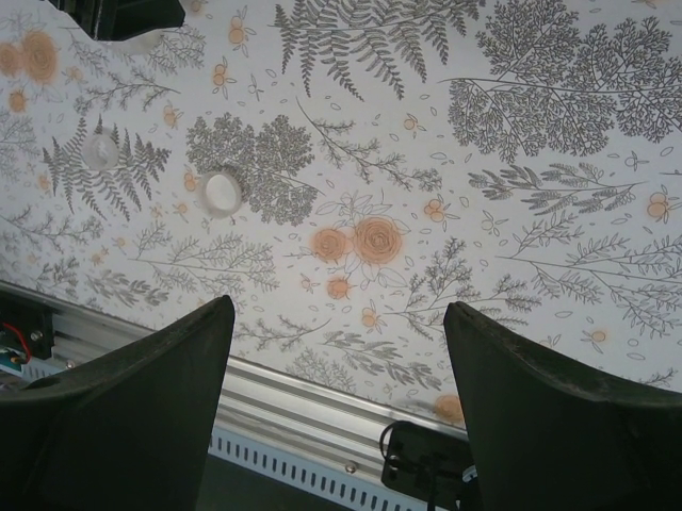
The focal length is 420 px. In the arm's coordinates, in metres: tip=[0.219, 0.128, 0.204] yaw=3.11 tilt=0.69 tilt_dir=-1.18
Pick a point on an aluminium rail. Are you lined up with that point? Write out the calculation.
Aluminium rail: at (320, 399)
Where the gripper would land if it went straight down: (421, 220)
Gap right in the image ≈ -0.088 m
Gap up in the image ≈ -0.179 m
Image right, in the arm's axes = (cos(yaw), sin(yaw)) = (cos(3.11), sin(3.11)) = (-1.000, 0.032)
Image up, in the arm's axes = (-sin(yaw), cos(yaw)) = (-0.032, -1.000)
Move = gap right · image right + gap up · image up = -0.088 · (-1.000, 0.032) + (-0.179) · (-0.032, -1.000) = (0.094, 0.176) m
Target = tip + move = (0.219, 0.128) + (0.094, 0.176) = (0.313, 0.304) m
Distance to move = √(0.094² + 0.176²) = 0.200 m
Lined up (within 0.02 m)? 0.200 ≥ 0.02, so no
